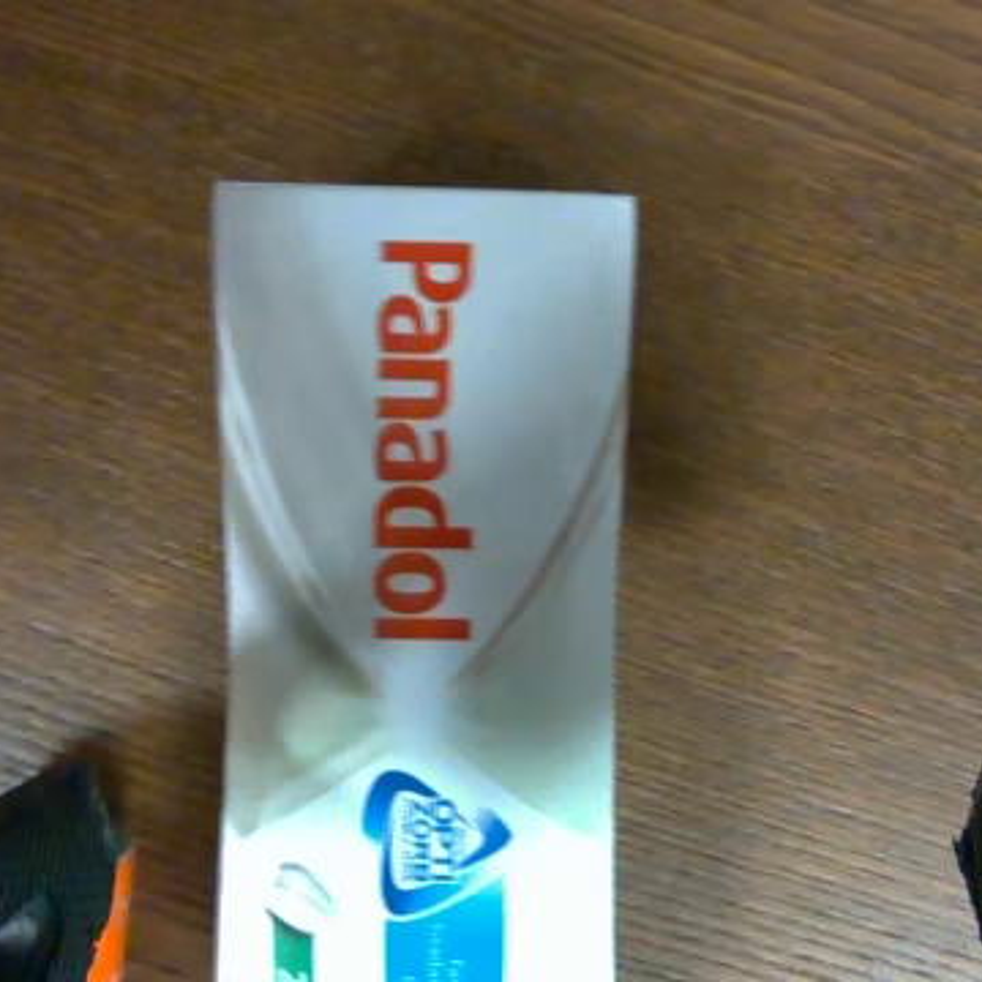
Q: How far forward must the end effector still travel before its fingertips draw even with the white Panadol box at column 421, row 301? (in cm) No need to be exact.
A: 3 centimetres along the approach axis.
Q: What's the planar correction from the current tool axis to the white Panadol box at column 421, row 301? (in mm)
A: Move the gripper 14 millimetres left and 46 millimetres up.
